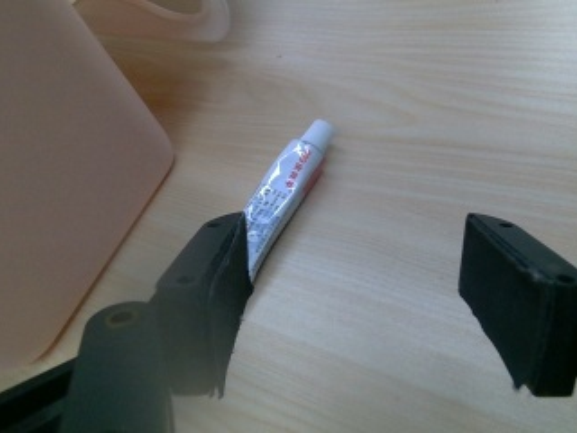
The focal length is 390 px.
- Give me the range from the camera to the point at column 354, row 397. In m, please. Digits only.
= 0.152
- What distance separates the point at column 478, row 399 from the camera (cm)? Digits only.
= 14.0
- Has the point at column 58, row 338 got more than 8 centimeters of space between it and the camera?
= yes
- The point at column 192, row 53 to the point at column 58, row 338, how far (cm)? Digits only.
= 20.9
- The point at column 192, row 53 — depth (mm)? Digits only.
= 297
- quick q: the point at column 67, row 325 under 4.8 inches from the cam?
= no
